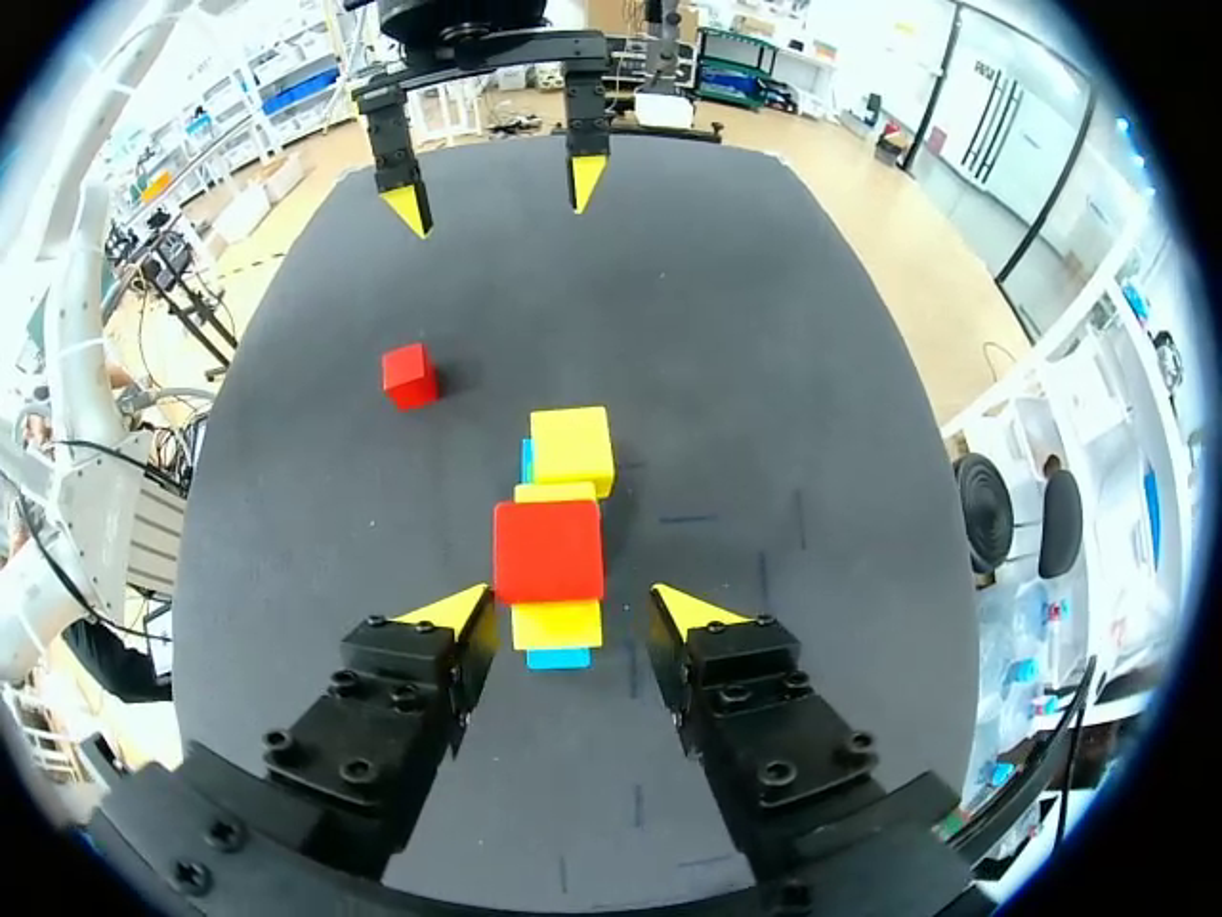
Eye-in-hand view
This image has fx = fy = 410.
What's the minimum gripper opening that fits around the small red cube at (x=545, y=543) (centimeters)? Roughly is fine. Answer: I'd say 3cm.
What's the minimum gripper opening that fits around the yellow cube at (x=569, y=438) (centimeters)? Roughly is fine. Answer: I'd say 3cm.
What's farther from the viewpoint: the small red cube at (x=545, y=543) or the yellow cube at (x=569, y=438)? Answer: The yellow cube is further.
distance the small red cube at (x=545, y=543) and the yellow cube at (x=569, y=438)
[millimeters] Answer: ~56mm
